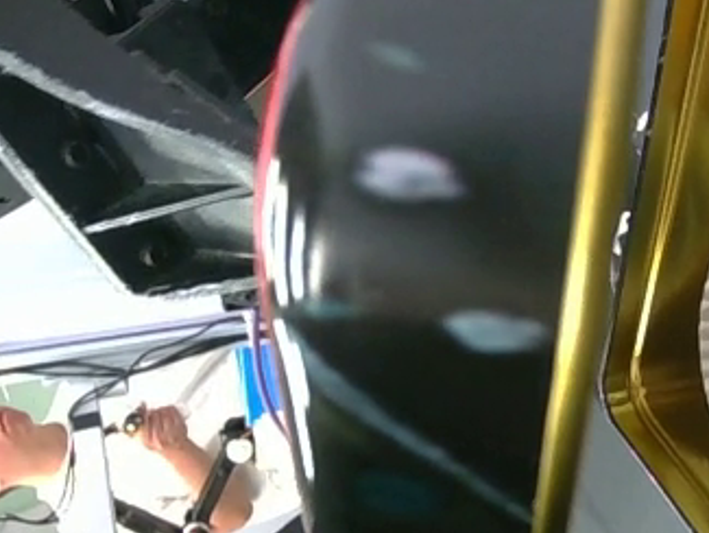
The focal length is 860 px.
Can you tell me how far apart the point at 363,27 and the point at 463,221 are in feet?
0.047

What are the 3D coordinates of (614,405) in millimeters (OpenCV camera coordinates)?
(78, 42, 250)

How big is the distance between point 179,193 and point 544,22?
158 mm

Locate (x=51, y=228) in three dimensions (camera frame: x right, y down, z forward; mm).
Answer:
(-181, -22, 531)

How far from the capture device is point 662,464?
233mm

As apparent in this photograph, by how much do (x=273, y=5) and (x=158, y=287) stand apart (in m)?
0.097

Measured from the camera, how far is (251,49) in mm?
260

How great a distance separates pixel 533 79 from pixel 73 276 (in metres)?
0.522

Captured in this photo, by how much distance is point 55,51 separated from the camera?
0.592ft

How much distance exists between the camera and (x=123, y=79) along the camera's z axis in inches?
7.15

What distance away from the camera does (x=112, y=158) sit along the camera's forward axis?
8.33 inches

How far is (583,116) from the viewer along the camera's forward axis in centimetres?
5.0

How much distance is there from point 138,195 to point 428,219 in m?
0.169

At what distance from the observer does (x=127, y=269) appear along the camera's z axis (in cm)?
21.8

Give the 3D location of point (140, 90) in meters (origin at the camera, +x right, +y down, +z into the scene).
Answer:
(-0.043, -0.036, 0.182)

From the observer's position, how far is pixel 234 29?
255mm

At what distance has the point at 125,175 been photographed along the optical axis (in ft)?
0.699
